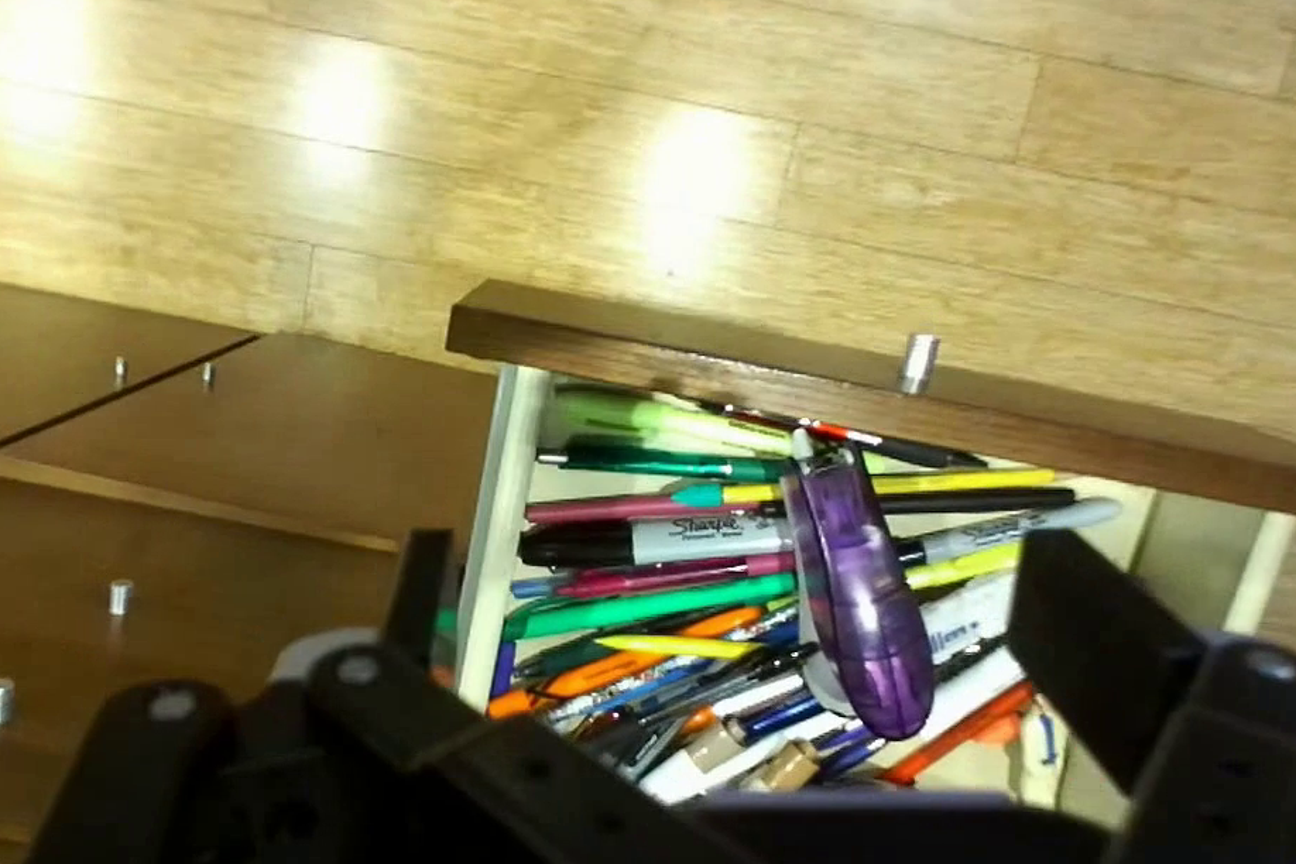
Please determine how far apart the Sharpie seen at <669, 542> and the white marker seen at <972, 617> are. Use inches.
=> 5.4
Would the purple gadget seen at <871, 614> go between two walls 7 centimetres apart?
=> Yes.
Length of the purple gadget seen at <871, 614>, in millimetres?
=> 117
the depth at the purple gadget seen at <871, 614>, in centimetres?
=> 40.7
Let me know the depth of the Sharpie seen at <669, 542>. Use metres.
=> 0.459
